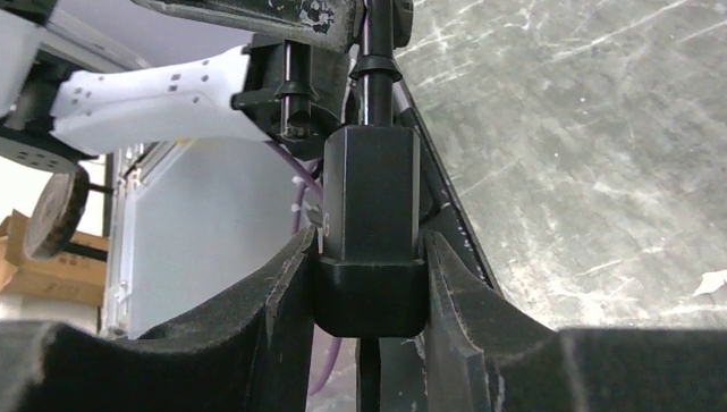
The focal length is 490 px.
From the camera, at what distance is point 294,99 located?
1.127 ft

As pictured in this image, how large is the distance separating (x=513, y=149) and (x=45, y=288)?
2.457 metres

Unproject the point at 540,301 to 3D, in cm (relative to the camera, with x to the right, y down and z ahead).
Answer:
(11.6, 6.2, 31.9)

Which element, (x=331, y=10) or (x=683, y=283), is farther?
(x=683, y=283)

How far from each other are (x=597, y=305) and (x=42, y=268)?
241.8 cm

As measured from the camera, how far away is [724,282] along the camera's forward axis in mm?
253

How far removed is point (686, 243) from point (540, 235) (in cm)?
8.9

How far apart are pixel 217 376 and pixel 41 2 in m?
0.286

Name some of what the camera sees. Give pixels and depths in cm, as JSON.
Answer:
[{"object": "black block-shaped padlock", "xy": [369, 182], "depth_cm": 11.4}, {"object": "black curved bar", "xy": [374, 23], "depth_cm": 12.0}]

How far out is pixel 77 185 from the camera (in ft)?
5.084

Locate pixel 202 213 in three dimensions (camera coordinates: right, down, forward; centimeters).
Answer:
(-21.2, 0.9, 66.4)

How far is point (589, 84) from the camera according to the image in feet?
1.119

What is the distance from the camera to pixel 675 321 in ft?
0.864

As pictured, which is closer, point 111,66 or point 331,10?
point 331,10

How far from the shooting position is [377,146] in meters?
0.114

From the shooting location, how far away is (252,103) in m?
0.353

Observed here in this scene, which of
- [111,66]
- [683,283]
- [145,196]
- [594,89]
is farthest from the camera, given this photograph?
[145,196]

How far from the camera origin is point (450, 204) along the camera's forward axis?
1.284 feet
